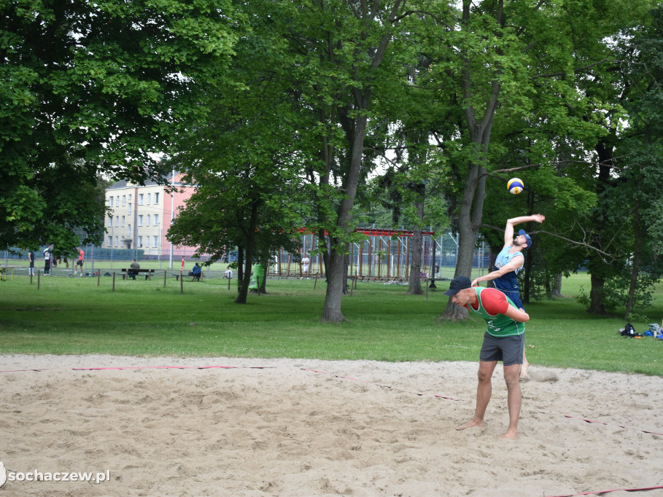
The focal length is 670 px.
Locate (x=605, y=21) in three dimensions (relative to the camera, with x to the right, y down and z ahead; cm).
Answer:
(981, -815, 2381)

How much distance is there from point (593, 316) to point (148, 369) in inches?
825

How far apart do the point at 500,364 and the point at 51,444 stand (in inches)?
310

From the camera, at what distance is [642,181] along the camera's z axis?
22477mm

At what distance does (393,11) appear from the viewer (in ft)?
65.3

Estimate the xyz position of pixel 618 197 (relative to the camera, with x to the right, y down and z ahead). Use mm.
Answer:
(9954, -1756, 22997)

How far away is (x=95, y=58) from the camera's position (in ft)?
46.5

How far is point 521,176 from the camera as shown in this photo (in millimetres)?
24397

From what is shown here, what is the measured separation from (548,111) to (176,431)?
16490mm

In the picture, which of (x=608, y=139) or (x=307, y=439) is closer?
(x=307, y=439)

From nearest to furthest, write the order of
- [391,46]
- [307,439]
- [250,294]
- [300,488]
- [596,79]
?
[300,488] → [307,439] → [391,46] → [596,79] → [250,294]

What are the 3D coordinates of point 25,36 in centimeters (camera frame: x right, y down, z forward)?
(-704, -489, 1538)

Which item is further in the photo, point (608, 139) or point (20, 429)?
point (608, 139)

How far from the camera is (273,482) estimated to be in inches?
219

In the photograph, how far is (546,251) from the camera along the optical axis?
104ft

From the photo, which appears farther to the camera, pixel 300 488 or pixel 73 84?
pixel 73 84

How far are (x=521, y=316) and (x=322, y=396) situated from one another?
3.14 metres

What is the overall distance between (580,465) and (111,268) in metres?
49.1

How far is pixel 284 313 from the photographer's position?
23.3 m

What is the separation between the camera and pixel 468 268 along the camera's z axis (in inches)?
862

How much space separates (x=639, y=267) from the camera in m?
23.8

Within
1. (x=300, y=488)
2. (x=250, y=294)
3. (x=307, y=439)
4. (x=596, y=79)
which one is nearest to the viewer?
(x=300, y=488)

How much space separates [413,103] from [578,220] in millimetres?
8596
